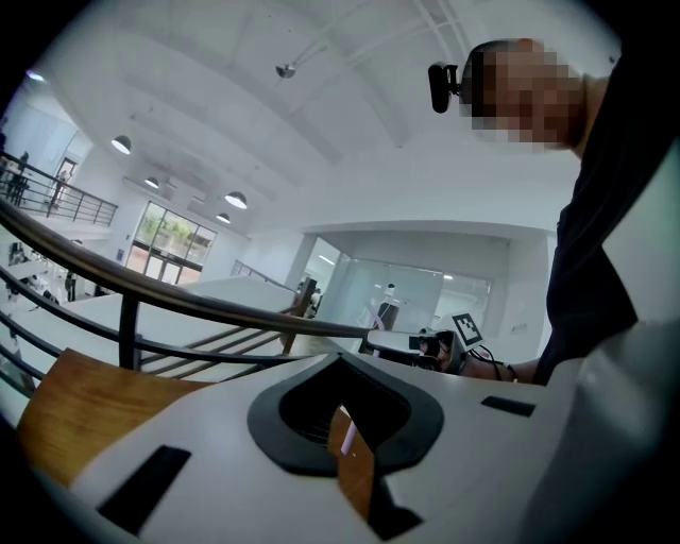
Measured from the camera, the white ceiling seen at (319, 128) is 7.6 ft away.
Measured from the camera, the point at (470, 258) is 8.8 ft away.
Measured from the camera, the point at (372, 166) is 7.5 ft away.
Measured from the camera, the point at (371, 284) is 13.5 ft away.
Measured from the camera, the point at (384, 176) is 6.6 ft away.
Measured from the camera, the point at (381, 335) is 0.7 ft away.
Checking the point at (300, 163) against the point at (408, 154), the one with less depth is the point at (408, 154).
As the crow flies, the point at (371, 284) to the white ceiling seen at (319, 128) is 11.9 ft.
